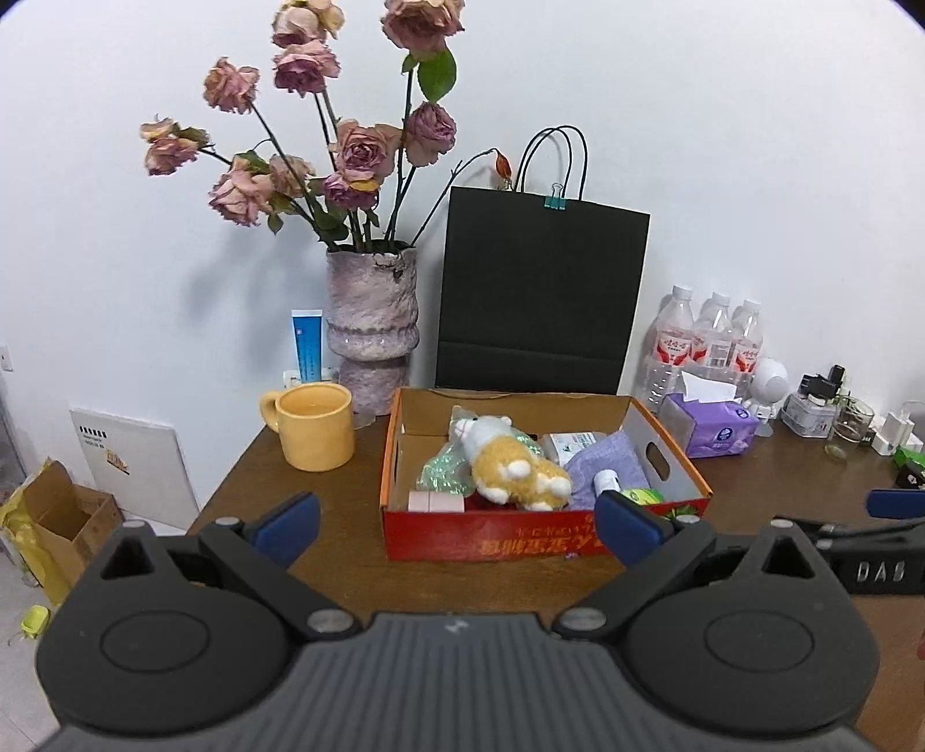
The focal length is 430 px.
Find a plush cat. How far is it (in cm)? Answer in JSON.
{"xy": [509, 471], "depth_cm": 38.5}
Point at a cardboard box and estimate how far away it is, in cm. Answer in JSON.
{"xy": [473, 536], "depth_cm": 37.6}
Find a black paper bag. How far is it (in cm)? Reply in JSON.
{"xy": [541, 288], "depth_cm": 53.2}
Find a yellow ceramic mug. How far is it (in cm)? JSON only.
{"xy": [296, 419], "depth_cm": 47.0}
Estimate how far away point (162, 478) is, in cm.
88.1
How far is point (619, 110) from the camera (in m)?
0.517
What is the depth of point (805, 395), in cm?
66.7
